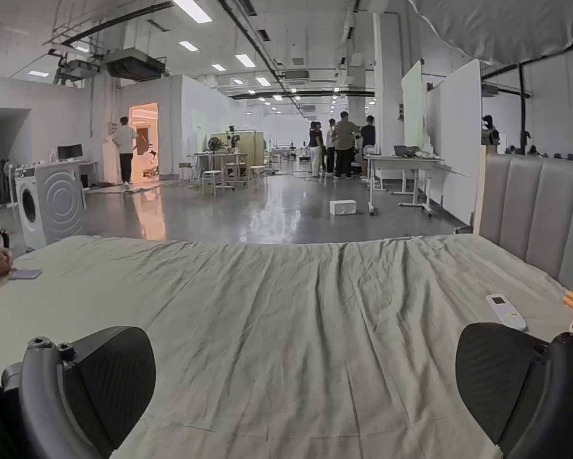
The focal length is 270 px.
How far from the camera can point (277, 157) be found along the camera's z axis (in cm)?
722.7

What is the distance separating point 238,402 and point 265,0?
7777 millimetres

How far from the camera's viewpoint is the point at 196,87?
6.718 meters

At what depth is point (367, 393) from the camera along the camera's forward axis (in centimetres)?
36.6

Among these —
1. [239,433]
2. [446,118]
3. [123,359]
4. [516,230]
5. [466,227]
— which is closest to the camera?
[123,359]

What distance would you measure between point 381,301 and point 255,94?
7.685 meters

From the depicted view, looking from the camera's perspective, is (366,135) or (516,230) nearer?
(516,230)

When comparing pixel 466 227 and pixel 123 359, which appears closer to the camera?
pixel 123 359

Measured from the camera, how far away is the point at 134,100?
21.052 feet

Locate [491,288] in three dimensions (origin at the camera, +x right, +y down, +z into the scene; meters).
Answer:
(0.544, 0.175, 0.579)

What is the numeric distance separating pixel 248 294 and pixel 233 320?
12.1 centimetres

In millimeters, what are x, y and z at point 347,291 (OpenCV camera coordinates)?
(154, 162, 675)

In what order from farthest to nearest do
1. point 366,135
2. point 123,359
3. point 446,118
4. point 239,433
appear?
point 366,135 → point 446,118 → point 239,433 → point 123,359

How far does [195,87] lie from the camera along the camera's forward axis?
668.7 cm

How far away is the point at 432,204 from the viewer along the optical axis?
361.0 cm

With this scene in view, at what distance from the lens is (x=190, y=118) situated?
22.283 feet

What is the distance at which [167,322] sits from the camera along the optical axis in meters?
0.558

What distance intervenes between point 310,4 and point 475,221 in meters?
7.142

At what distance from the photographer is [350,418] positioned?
1.068 feet

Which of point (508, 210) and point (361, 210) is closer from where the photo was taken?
point (508, 210)

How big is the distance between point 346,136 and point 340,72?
244.5cm

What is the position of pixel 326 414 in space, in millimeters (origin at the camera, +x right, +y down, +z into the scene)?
(53, 273, 336)

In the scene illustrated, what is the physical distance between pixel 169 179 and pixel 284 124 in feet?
11.679
